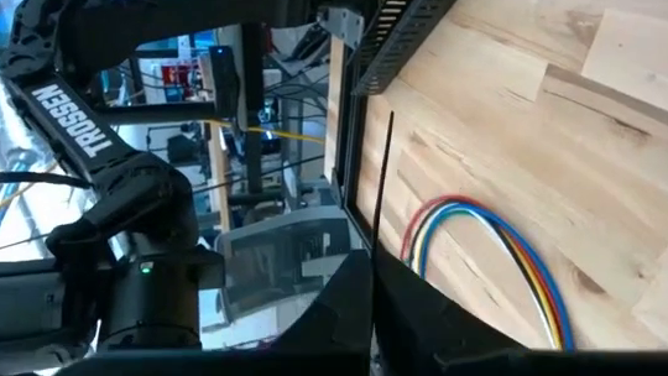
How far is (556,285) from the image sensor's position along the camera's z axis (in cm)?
33.9

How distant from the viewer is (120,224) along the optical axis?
10.90 inches

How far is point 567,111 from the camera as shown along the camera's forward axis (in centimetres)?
30.8

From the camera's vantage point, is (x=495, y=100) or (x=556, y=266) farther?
(x=495, y=100)

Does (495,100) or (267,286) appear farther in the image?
(267,286)

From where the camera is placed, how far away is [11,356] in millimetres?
239

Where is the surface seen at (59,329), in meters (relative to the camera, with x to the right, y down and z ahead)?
(-0.167, 0.086, 0.244)

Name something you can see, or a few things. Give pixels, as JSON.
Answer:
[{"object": "thin dark ziptie", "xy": [382, 183]}]

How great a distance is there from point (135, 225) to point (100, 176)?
0.043m

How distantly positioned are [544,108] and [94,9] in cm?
41.8

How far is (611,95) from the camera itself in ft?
0.895

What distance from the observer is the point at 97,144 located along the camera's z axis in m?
0.307

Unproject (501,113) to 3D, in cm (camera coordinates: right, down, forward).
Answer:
(15.8, -7.0, 37.5)

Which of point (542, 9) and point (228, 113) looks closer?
point (542, 9)

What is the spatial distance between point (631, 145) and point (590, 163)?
33mm

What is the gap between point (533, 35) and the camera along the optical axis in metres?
0.328

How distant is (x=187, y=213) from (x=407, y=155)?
339mm

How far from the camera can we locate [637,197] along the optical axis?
10.40 inches
